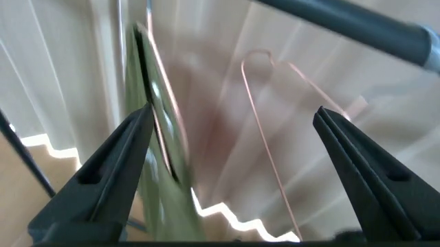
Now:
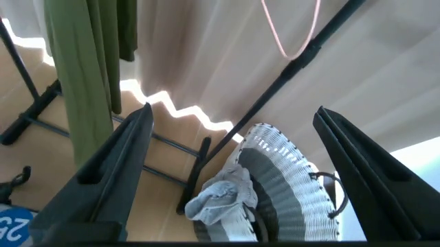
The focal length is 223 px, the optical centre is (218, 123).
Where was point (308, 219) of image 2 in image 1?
out of view
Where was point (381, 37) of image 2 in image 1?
[421, 162]
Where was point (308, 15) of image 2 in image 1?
hidden
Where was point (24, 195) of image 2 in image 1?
out of view
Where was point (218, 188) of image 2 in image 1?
out of view
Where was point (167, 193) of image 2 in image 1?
out of view
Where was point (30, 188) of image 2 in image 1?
out of view
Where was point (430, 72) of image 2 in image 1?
out of view
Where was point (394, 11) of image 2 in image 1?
[432, 143]
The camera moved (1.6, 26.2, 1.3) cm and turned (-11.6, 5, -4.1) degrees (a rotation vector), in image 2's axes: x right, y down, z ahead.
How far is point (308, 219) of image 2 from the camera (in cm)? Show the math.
In image 1: out of view, so can't triangulate
Depth ~ 76.8 cm
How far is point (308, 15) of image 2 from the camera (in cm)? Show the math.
In image 1: hidden, so can't triangulate
Depth ~ 60.6 cm
